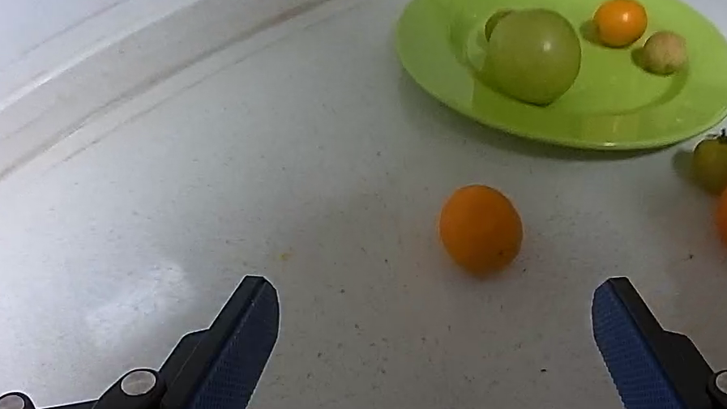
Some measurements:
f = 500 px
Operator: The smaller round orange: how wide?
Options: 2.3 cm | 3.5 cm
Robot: 3.5 cm
